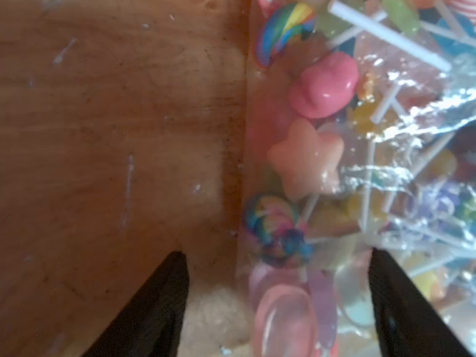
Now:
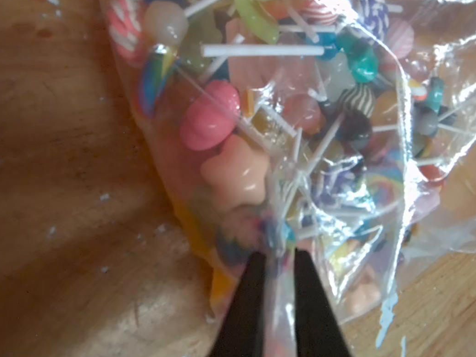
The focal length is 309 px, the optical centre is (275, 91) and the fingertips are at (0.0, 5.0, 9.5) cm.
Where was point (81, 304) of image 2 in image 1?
[211, 260]
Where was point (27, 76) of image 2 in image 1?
[194, 43]
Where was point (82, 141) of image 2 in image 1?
[230, 110]
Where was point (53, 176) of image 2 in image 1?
[204, 139]
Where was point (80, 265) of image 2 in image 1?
[215, 225]
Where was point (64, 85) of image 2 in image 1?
[221, 55]
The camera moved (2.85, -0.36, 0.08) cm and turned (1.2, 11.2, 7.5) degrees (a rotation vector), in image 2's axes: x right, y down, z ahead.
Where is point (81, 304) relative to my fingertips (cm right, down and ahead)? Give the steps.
In image 1: (211, 260)
Lens distortion: small
With the camera's turn undone = (211, 260) rotated by (-1.2, -11.2, -7.5) degrees = (169, 290)
Shift in x = 169 − 81 = 88 px
Pixels from centre = 169 − 275 = -106 px
Depth = (focal length × move right − pixels from centre × move ahead) / shift = (309 × 2.85 − (-106) × 0.08) / 88 = (880.65 − (-8.48)) / 88 = 889.13 / 88 = 10.1 cm
Right of the camera ≈ -6.4 cm
Down from the camera ≈ 6.5 cm
From the fingertips = (right, down, depth) − fingertips = (-6.4, 6.5, 10.1) − (0.0, 5.0, 9.5) = (-6.4, 1.5, 0.6) cm
Between the fingers? no
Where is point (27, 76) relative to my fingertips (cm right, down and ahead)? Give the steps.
In image 1: (194, 43)
Lens distortion: small
With the camera's turn undone = (194, 43) rotated by (-1.2, -11.2, -7.5) degrees = (120, 62)
Shift in x = 120 − 27 = 93 px
Pixels from centre = 120 − 275 = -155 px
Depth = (focal length × move right − pixels from centre × move ahead) / shift = (309 × 2.85 − (-155) × 0.08) / 93 = (880.65 − (-12.4)) / 93 = 893.05 / 93 = 9.6 cm
Right of the camera = (x − centre x) × depth / focal length = (27 − 275) × 9.6 / 309 = -7.7 cm
Down from the camera = (y − centre y) × depth / focal length = (76 − 91) × 9.6 / 309 = -0.5 cm
From the fingertips = (right, down, depth) − fingertips = (-7.7, -0.5, 9.6) − (0.0, 5.0, 9.5) = (-7.7, -5.5, 0.1) cm
Between the fingers? no
